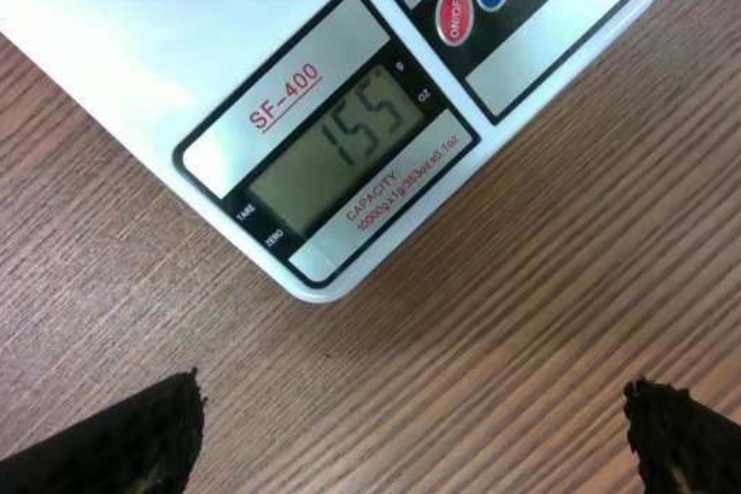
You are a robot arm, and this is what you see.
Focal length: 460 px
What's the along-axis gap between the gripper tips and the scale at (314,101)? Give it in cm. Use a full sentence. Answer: Ignoring sideways offset, the scale at (314,101) is ahead of the fingertips along the gripper's pointing direction by 5.8 cm.
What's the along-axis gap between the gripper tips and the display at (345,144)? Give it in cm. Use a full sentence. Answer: Ignoring sideways offset, the display at (345,144) is ahead of the fingertips along the gripper's pointing direction by 5.7 cm.
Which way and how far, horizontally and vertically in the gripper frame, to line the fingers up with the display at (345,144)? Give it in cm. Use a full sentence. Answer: The in-plane displacement from the gripper axis to the display at (345,144) amounts to 2.3 cm to the left and 3.9 cm up.
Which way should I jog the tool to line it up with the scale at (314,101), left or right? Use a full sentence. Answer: Relative to the gripper, the scale at (314,101) is on the left.
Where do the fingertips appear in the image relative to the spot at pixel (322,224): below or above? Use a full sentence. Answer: The fingertips appear below the spot at pixel (322,224) in the image.
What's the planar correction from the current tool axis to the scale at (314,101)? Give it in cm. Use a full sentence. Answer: The in-plane displacement from the gripper axis to the scale at (314,101) amounts to 3.0 cm to the left and 5.1 cm up.
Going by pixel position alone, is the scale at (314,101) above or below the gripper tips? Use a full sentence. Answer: In the photo, the scale at (314,101) is above the gripper tips.
